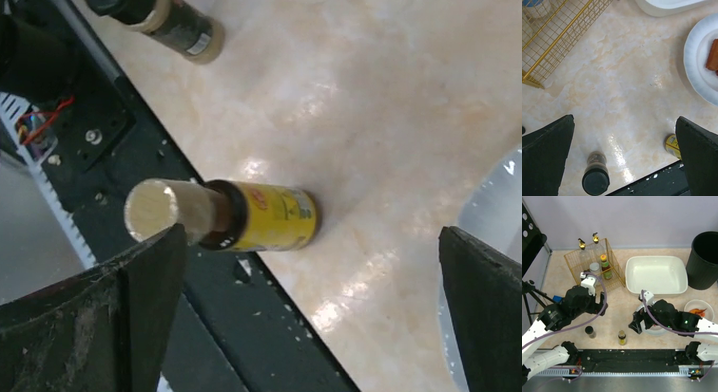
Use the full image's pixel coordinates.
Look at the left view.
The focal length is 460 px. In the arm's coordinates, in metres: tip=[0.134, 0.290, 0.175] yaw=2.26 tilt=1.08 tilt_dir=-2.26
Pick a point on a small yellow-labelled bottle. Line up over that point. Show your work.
Small yellow-labelled bottle: pixel (268, 216)
Spot straight below the gripper: (401, 246)
Offset right in the image ≈ -0.057 m
Offset up in the image ≈ 0.014 m
Image right, in the arm's axes = (cos(yaw), sin(yaw)) = (cos(2.26), sin(2.26)) = (-0.636, 0.772)
Image up, in the arm's axes = (-sin(yaw), cos(yaw)) = (-0.772, -0.636)
Move = offset right * image right + offset up * image up = -0.057 * (-0.636, 0.772) + 0.014 * (-0.772, -0.636) = (0.025, -0.053) m
Target = tip + move = (0.134, 0.290) + (0.025, -0.053) = (0.159, 0.237) m
Distance to move = sqrt(0.025^2 + (-0.053)^2) = 0.059 m
Lined up before moving (within 0.02 m)? 0.059 >= 0.02, so no
